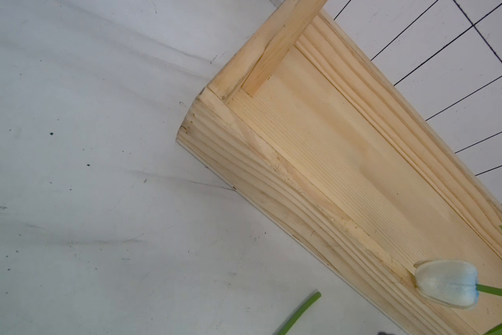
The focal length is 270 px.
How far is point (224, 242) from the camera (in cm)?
21.0
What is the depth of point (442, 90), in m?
0.360
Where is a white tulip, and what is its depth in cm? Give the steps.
Pixel: (446, 279)
Opposite edges: (445, 305), (447, 260)
Size in the image = √((447 − 445)² + (305 − 260)²) = 45 px
Actual size ≈ 3.2 cm
Depth = focal length × actual size / size in the image = 270 × 3.2 / 45 = 19.2 cm
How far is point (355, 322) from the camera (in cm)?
24.9
